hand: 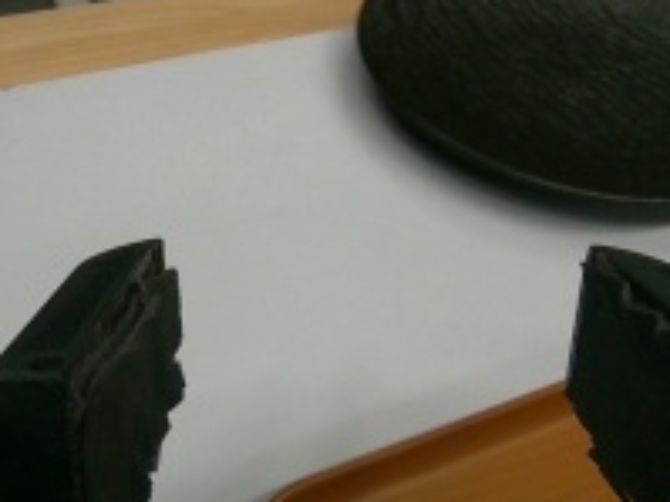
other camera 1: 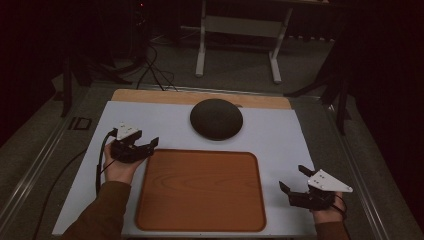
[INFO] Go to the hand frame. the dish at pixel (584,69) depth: 36.8 centimeters
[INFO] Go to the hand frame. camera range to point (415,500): 21.1 centimeters
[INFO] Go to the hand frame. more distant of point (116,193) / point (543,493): point (116,193)
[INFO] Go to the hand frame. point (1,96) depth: 32.3 centimeters
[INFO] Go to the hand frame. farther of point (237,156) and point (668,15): point (668,15)
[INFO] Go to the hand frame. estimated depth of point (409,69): 34.0 centimeters
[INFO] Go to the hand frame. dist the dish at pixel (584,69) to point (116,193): 23.5 centimeters
